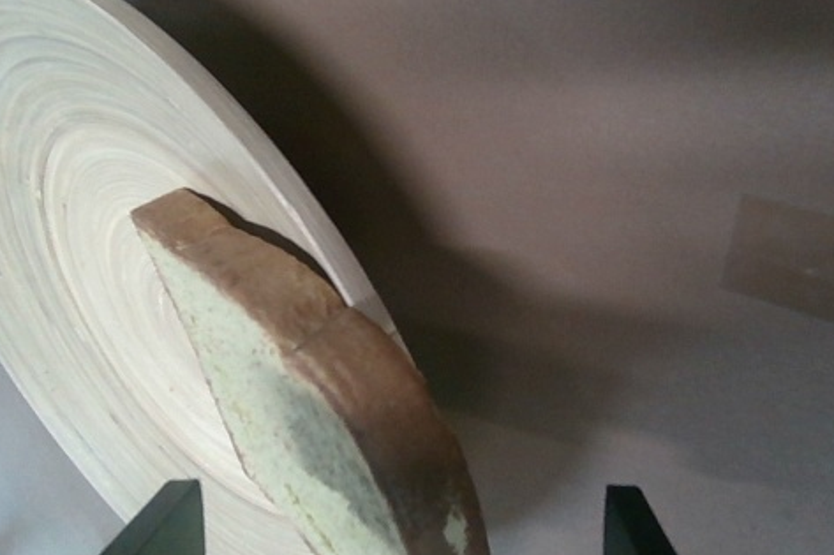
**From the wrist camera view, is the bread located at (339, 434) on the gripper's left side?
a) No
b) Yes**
b)

